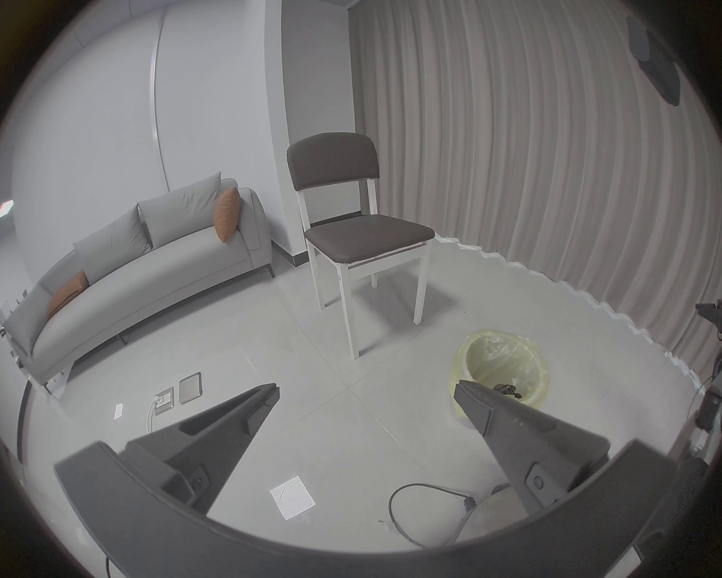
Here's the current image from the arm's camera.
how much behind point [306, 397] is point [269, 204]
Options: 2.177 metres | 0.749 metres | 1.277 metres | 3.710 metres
0.749 metres

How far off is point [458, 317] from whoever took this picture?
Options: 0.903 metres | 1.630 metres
0.903 metres

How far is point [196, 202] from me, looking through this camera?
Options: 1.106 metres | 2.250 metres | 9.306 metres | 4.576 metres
1.106 metres

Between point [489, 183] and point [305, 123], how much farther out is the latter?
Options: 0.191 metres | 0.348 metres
0.348 metres

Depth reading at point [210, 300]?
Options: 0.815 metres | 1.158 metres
1.158 metres

